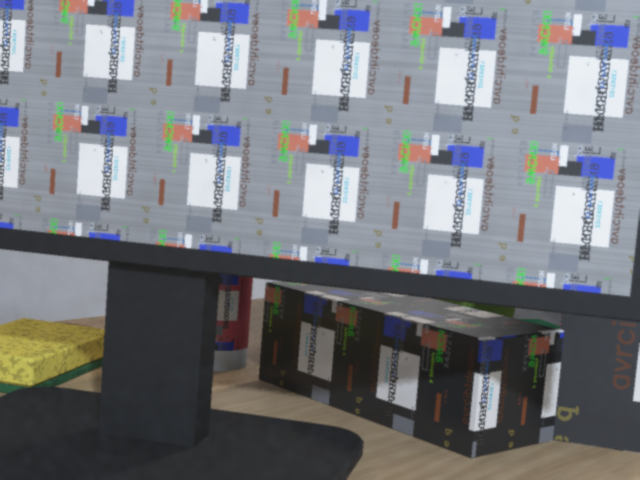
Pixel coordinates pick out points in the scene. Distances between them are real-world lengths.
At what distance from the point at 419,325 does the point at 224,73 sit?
0.683ft

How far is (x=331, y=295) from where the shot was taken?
2.458ft

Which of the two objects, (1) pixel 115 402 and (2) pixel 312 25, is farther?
(1) pixel 115 402

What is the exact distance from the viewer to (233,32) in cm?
55.7

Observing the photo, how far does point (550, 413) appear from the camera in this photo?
0.690 meters

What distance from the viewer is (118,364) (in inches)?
23.57

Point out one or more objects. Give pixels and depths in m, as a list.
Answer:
- box (415, 365): 0.677 m

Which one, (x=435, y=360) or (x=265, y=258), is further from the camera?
(x=435, y=360)

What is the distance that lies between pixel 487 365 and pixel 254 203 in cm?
17.8

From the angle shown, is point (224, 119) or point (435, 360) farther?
point (435, 360)

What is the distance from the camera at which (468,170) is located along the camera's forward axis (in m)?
0.537

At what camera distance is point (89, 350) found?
30.39 inches

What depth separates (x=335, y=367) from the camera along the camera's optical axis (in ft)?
2.402

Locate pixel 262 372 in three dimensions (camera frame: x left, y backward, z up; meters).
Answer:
(0.041, -0.790, -0.094)

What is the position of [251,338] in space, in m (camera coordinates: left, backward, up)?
(0.058, -0.936, -0.083)

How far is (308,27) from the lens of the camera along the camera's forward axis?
1.799ft

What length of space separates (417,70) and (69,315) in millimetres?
3159

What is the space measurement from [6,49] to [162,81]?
0.089 meters
